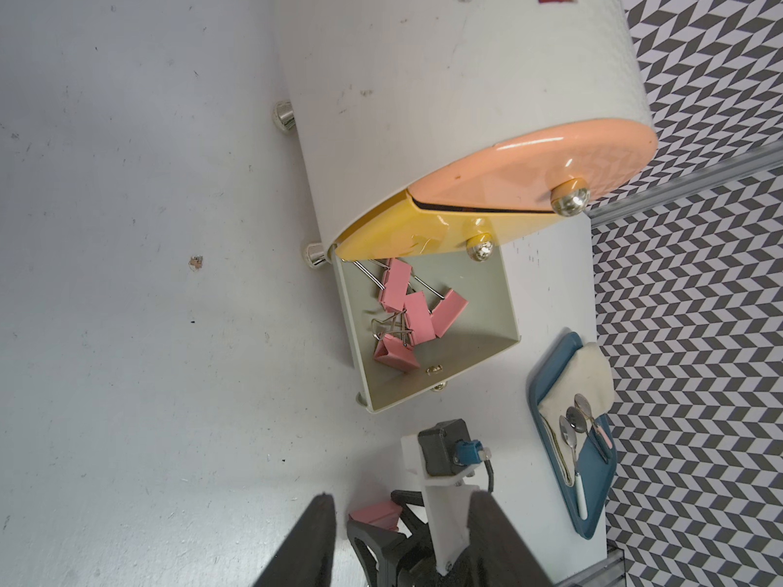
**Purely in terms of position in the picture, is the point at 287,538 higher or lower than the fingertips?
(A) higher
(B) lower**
B

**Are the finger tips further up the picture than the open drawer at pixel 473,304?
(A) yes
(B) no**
B

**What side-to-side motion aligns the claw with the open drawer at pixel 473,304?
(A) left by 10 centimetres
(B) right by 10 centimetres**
B

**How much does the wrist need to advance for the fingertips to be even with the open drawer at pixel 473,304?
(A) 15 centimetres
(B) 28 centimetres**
B

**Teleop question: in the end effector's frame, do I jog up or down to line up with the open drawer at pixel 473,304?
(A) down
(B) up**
A

